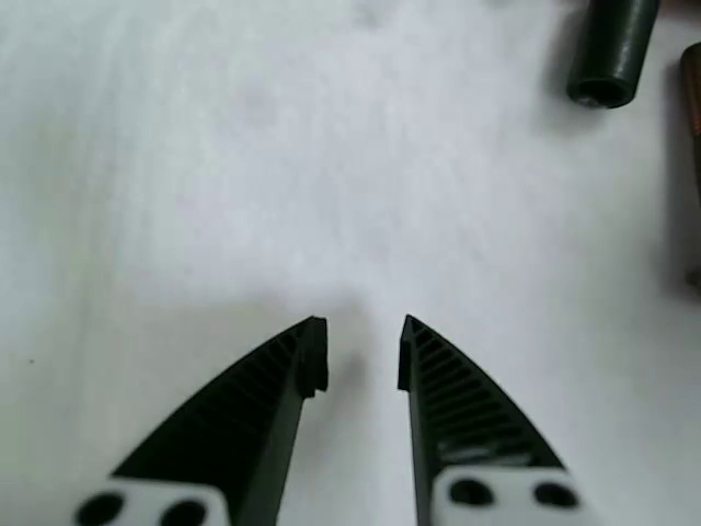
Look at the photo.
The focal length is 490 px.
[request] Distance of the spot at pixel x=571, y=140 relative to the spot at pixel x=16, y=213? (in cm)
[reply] About 16.7cm
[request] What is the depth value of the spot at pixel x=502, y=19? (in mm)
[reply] About 151mm
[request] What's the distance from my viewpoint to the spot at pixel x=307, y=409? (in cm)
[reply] About 13.8cm
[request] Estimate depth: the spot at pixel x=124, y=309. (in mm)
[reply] About 145mm
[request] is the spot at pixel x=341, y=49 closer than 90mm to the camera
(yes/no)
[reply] No
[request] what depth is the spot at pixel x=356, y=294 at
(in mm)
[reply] About 142mm
